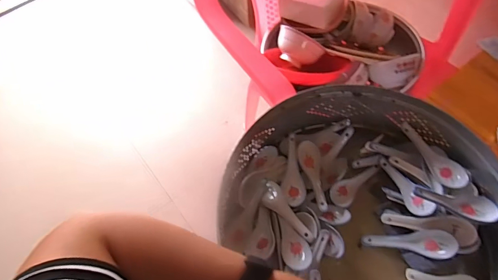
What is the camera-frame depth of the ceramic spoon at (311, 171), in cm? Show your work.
Edge pixels: (310, 141), (320, 210)
True span across the line of sight ≈ 11.3 cm
Apparent span = √((320 − 310)² + (210 − 141)²) = 70 px
Focal length ≈ 360 px
Depth = focal length × true span / apparent span = 360 × 11.3 / 70 = 58.1 cm
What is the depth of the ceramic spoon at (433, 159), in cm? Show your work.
Edge pixels: (399, 127), (469, 182)
True span across the line of sight ≈ 13.8 cm
Apparent span = √((469 − 399)² + (182 − 127)²) = 89 px
Depth = focal length × true span / apparent span = 360 × 13.8 / 89 = 55.8 cm
